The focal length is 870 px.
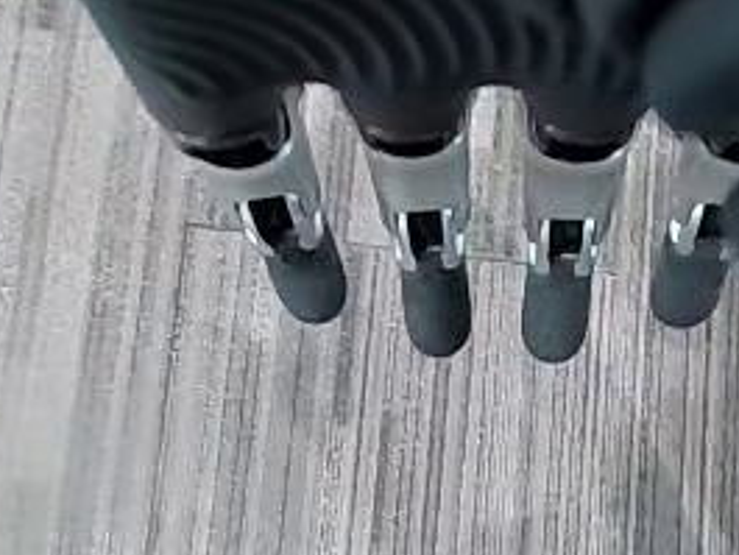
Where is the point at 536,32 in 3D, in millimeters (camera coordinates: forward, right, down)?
(79, 15, -21)

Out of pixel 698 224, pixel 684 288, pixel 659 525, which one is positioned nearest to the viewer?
pixel 698 224

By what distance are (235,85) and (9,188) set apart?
58.8 cm

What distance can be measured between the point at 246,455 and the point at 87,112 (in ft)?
0.854

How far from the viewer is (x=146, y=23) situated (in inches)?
3.64

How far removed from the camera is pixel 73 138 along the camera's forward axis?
25.88 inches

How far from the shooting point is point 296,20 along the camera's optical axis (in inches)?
3.51

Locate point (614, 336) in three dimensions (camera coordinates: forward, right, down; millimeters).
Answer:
(576, 166, 37)

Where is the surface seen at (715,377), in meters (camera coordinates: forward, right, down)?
(0.562, 0.233, 0.065)

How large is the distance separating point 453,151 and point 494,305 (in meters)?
0.460

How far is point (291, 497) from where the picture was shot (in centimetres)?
55.9

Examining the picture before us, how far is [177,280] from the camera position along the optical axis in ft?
2.026

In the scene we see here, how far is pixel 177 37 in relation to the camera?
0.308ft

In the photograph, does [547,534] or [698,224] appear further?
[547,534]

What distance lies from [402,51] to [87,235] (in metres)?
0.575

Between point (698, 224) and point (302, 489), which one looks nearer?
point (698, 224)

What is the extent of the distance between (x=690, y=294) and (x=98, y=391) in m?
0.480

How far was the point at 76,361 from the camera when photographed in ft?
1.989

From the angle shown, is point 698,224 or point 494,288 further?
point 494,288

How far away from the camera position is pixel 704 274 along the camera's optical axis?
7.22 inches

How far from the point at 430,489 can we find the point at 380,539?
1.79 inches

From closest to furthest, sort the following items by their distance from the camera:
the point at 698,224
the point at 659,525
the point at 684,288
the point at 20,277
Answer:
the point at 698,224 < the point at 684,288 < the point at 659,525 < the point at 20,277

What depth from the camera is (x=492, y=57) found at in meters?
0.087
